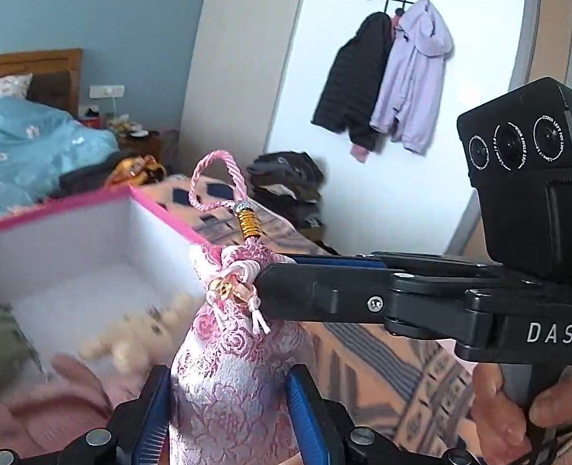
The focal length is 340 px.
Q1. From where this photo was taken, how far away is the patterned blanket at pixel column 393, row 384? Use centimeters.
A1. It's roughly 35.5 cm from the lens.

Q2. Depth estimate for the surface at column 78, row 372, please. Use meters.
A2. The surface at column 78, row 372 sits about 0.193 m away.

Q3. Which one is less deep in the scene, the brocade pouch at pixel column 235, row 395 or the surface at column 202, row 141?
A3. the brocade pouch at pixel column 235, row 395

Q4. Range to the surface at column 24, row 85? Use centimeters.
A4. Around 130.6 cm.

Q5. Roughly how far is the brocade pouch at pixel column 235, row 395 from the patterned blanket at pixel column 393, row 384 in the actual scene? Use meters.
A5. About 0.321 m, straight-line.

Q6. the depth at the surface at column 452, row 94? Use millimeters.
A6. About 1297 mm from the camera.

